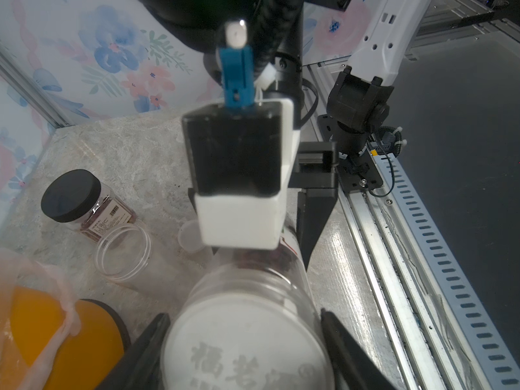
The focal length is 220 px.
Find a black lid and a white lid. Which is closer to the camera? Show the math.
Black lid: at (71, 195), depth ≈ 33.8 cm
White lid: at (240, 343), depth ≈ 7.2 cm
Comparison: 7.2 < 33.8
Closer: white lid
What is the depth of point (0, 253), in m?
0.204
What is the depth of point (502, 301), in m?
0.292
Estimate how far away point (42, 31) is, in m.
0.501
